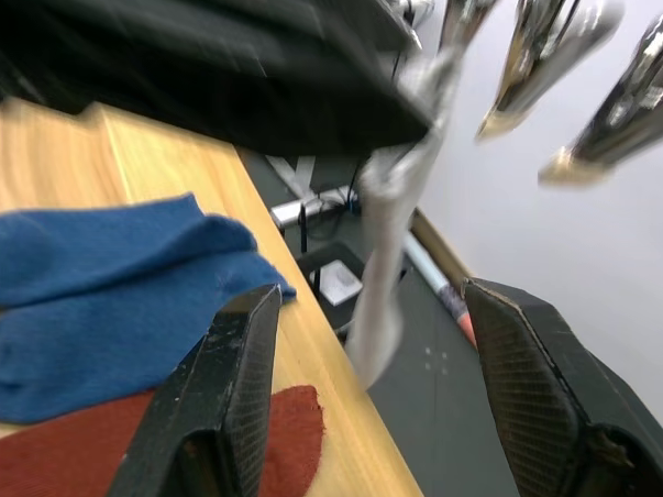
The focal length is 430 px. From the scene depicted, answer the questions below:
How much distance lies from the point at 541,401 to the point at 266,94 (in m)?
0.069

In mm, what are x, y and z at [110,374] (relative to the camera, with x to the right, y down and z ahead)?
(-119, 68, 232)

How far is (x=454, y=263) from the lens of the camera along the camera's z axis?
1.188 meters

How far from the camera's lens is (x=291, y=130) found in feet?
0.288

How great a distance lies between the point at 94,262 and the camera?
27.2 centimetres

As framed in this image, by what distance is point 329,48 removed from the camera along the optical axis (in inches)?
3.00

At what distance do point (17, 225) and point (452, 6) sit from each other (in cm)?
27.7

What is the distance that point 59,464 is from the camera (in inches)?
7.76

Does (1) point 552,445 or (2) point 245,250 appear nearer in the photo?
(1) point 552,445

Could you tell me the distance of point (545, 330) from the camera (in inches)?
2.76

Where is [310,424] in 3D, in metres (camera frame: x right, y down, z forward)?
(-0.012, 0.099, 0.241)

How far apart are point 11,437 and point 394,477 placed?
0.194m

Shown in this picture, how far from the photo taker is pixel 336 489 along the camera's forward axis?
23.1 cm

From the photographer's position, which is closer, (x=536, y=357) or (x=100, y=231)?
(x=536, y=357)

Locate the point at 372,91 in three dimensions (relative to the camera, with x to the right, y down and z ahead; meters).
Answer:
(0.008, -0.029, 0.080)

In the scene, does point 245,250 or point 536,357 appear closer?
point 536,357

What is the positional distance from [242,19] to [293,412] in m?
0.214

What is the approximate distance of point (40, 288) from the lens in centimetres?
25.3

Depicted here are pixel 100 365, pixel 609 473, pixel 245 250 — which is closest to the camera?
pixel 609 473

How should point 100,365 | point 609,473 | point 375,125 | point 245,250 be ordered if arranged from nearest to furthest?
1. point 609,473
2. point 375,125
3. point 100,365
4. point 245,250

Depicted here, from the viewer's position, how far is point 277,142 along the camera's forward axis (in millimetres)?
92

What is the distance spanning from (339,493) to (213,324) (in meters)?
0.197

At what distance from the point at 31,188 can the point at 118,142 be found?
0.084m
